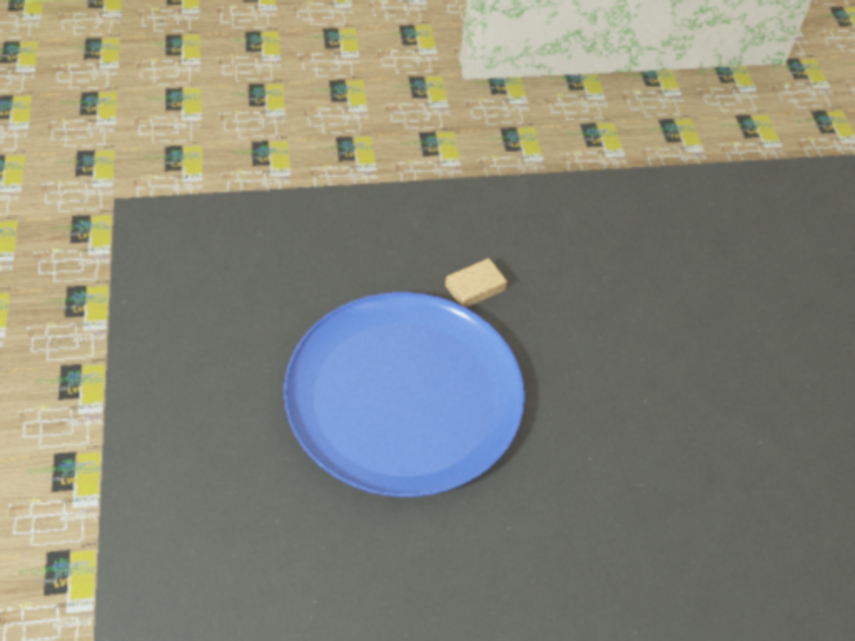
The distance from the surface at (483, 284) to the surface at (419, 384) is 14 cm.
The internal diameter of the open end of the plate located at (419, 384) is 24 cm.
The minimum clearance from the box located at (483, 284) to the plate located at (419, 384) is 1 cm.
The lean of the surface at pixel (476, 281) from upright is 90°.
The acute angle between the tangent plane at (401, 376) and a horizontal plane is 0°.
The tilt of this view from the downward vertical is 36°.
